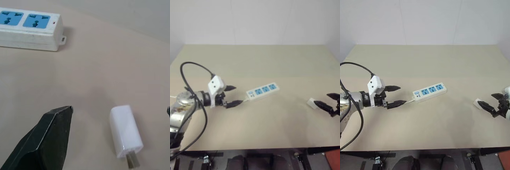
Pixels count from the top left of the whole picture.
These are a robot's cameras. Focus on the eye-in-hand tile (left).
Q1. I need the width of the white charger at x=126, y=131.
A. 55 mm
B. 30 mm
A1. B

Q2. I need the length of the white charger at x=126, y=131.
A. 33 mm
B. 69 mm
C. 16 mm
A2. B

